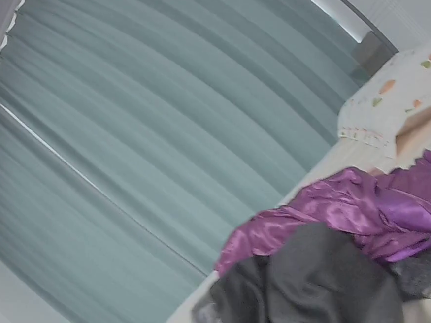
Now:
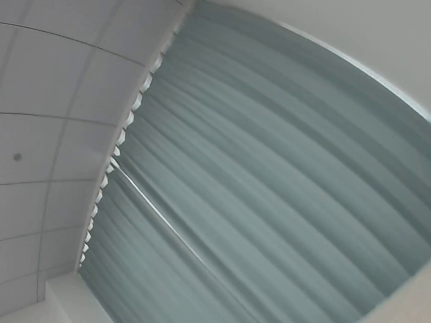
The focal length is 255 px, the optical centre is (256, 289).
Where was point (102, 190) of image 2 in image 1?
out of view
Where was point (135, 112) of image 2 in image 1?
[9, 33]
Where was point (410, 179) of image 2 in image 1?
[308, 76]
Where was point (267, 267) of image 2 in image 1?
[161, 180]
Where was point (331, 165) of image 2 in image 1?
[223, 64]
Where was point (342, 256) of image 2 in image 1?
[238, 160]
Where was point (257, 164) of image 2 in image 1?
[142, 69]
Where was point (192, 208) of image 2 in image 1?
[76, 128]
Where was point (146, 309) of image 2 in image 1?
[45, 252]
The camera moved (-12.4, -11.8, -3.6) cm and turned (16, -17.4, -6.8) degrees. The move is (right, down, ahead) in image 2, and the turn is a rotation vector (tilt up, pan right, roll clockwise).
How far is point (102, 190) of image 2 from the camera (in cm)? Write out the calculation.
Same point in image 1: out of view, so can't triangulate
Depth ≈ 231.5 cm
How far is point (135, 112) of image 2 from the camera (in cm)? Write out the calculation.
Same point in image 1: (9, 33)
Lens distortion: too large to triangulate
Depth ≈ 186.7 cm
